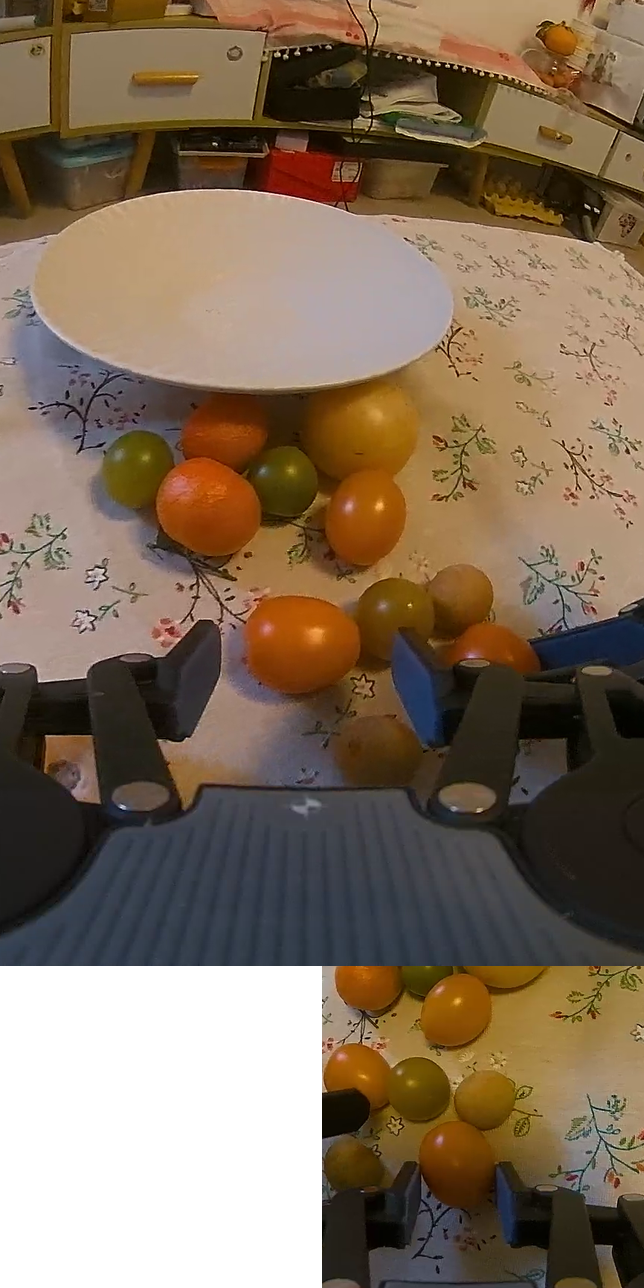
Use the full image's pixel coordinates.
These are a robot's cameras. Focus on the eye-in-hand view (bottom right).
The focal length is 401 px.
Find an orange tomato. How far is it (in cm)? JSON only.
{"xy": [458, 1164], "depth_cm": 13.7}
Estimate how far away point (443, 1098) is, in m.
0.176
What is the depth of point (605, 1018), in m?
0.177
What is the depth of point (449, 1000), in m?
0.181
